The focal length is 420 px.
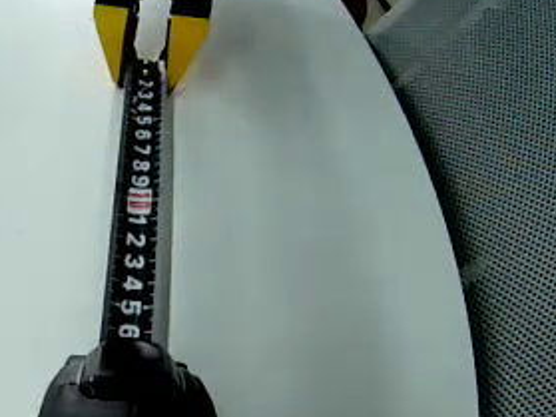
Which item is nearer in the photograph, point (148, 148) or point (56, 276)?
point (56, 276)

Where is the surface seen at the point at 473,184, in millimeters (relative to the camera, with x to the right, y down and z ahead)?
(144, -21, 284)

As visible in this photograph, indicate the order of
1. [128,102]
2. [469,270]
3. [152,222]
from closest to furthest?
[152,222] → [128,102] → [469,270]

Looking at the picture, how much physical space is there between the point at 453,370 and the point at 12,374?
0.704ft

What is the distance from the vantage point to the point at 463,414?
0.633 feet

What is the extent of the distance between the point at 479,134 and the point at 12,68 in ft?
1.045

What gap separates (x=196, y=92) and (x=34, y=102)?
9.6 centimetres

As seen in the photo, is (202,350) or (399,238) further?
(399,238)

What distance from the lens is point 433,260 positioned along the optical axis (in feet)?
0.780

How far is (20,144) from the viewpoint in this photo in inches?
7.55

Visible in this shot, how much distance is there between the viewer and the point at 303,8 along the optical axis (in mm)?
358

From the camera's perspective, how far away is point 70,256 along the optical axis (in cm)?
16.8

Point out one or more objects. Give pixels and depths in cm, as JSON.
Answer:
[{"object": "blade", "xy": [138, 202], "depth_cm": 18.8}]

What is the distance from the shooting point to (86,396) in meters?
0.077

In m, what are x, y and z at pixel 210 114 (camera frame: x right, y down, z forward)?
(-0.037, -0.055, 0.241)

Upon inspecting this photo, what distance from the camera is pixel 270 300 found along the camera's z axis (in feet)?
0.619

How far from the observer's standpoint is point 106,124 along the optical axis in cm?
21.5

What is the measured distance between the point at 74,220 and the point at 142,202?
33mm
